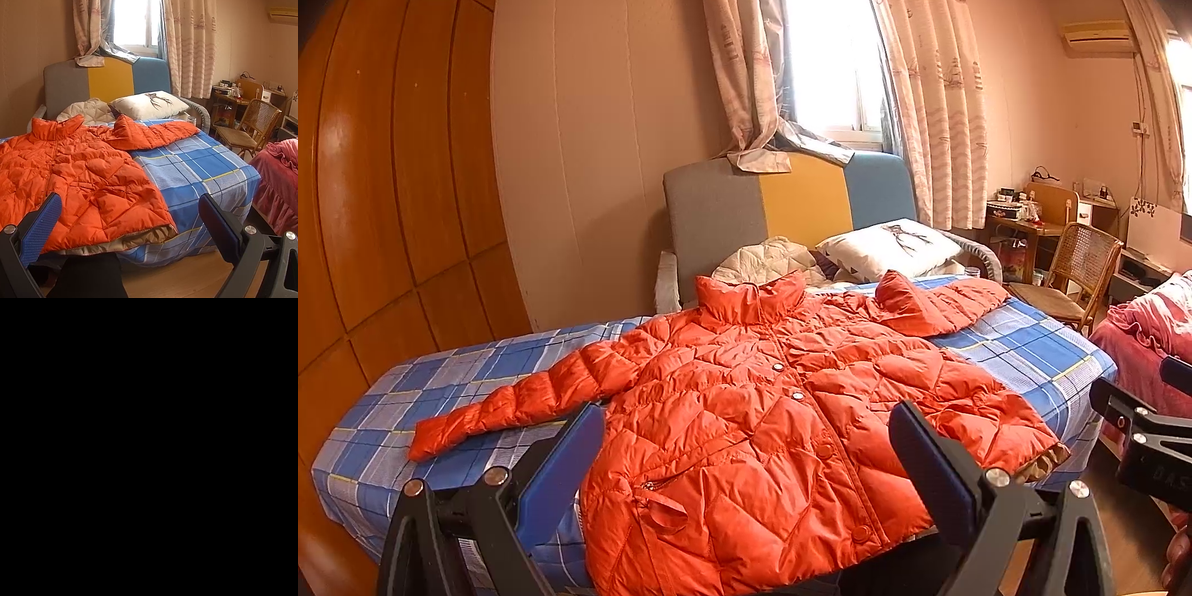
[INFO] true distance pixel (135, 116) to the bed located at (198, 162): 62.6 centimetres
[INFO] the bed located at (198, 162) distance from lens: 52.9 centimetres
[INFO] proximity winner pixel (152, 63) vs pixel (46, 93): Pixel (46, 93)
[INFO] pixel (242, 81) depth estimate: 198.3 centimetres
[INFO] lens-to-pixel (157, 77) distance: 147.7 centimetres
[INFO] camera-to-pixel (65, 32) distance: 115.0 centimetres
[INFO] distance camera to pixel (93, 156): 45.8 centimetres
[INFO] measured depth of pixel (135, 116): 104.4 centimetres
